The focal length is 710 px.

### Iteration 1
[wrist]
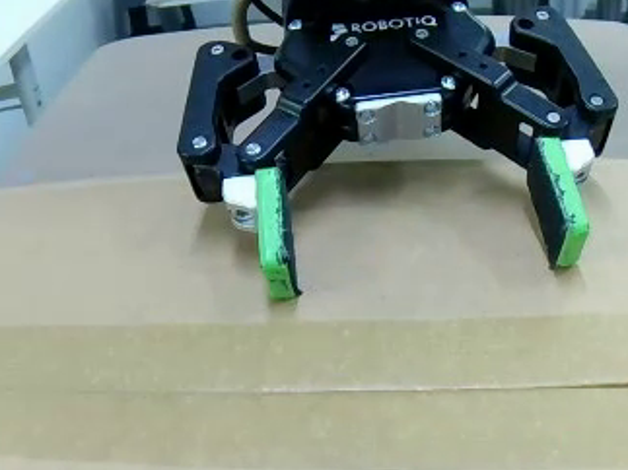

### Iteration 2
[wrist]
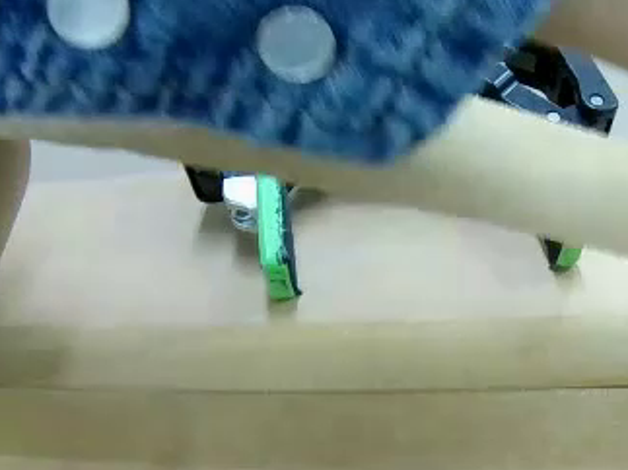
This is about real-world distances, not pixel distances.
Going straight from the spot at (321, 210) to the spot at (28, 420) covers 0.127 m.
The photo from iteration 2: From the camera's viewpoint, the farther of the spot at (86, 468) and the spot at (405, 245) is the spot at (405, 245).
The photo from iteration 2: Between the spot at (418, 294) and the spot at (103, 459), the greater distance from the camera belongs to the spot at (418, 294).
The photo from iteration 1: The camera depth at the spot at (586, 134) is 0.228 m.
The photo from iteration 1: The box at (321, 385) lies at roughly 0.190 m from the camera.
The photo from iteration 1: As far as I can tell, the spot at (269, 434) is 0.178 m from the camera.
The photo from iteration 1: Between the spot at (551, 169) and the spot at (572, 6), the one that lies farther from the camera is the spot at (572, 6).
